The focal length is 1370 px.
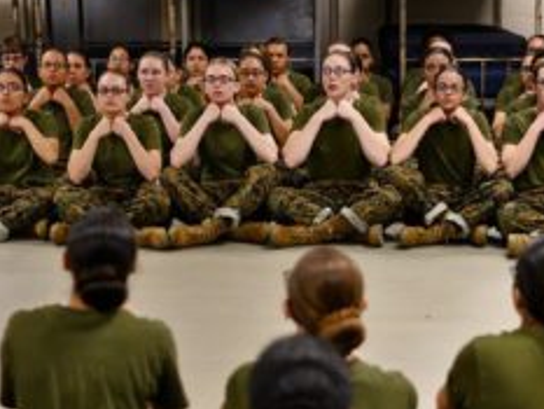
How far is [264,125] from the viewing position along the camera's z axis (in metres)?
7.52

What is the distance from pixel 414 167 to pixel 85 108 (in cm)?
209

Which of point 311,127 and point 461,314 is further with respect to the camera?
point 311,127

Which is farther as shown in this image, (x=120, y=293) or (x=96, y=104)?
(x=96, y=104)

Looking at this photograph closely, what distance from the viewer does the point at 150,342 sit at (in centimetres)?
319

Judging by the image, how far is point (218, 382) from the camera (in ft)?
16.1

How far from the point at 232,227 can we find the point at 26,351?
4163 mm

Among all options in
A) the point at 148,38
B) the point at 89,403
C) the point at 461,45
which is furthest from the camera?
the point at 148,38

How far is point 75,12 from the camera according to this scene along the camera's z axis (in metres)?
12.6

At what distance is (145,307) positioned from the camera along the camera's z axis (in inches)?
235

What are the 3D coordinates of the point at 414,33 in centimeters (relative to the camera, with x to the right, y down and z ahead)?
(119, -142, 1148)

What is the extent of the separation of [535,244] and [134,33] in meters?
9.95

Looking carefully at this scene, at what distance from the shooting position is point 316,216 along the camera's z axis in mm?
7208

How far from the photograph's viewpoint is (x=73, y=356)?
10.3 feet

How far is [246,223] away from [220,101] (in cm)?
66

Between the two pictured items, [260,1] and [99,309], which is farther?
[260,1]

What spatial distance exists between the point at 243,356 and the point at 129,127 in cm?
233

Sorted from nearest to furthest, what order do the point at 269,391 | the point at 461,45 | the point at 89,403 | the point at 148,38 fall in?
the point at 269,391 → the point at 89,403 → the point at 461,45 → the point at 148,38

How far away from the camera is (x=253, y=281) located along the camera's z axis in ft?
21.2

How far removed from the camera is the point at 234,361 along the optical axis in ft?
16.9

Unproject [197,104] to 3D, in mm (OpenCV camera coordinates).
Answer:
(-434, -581, 7989)

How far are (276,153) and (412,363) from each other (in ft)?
7.93

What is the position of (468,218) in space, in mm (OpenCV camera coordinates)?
(1036, 75, 7220)
